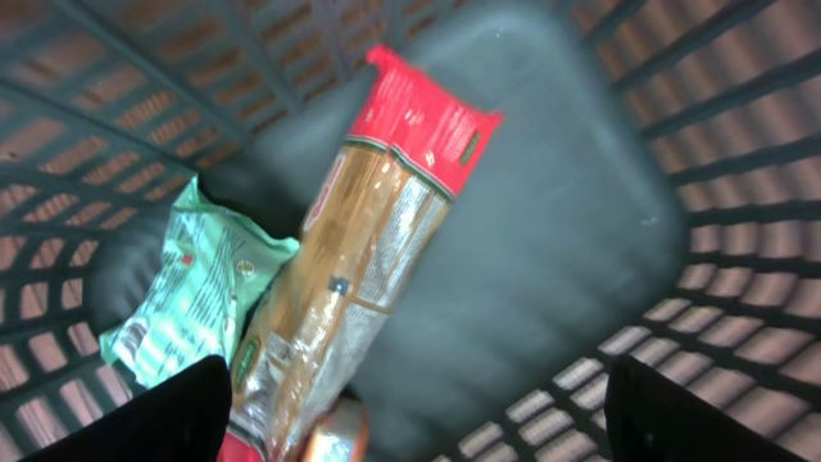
<question>Distance and direction, both horizontal and vertical, from the gripper's aim to the red-labelled packet at <414, 121> in centimeters?</question>
<answer>0.2 cm to the right, 2.5 cm up</answer>
<question>Distance the end effector must still advance to come level with the red-labelled packet at <414, 121> in centimeters?</question>
<answer>16.8 cm</answer>
